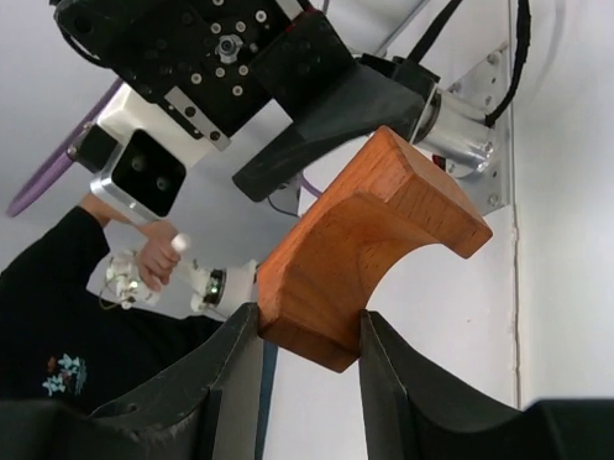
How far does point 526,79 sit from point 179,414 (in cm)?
53.5

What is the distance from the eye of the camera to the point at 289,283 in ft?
0.441

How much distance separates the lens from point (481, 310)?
47.1 centimetres

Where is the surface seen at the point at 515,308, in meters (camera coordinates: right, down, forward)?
(0.190, 0.071, 0.435)

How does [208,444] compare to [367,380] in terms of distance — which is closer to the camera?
[208,444]

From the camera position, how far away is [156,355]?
1.076m

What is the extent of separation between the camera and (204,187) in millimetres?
1734

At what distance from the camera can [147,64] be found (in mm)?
250

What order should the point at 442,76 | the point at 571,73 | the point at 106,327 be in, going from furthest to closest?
the point at 106,327 > the point at 442,76 > the point at 571,73

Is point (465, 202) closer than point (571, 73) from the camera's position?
Yes

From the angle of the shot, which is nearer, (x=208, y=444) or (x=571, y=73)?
(x=208, y=444)

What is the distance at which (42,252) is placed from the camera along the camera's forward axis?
1068 millimetres

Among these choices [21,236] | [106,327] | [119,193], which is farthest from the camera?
[21,236]

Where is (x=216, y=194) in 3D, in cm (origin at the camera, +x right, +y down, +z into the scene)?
(-32.5, -12.6, 177.4)

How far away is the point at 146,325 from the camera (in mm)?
1100

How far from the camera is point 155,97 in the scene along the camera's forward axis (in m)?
0.259

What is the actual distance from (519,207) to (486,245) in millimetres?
50

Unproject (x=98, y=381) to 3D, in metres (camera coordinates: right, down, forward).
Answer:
(-0.442, 0.320, 1.021)

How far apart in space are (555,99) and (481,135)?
3.02 inches

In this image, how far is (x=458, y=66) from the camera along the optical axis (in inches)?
24.34

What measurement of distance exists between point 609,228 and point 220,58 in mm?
316

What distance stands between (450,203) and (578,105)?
396 mm

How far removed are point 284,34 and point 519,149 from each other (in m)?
0.323
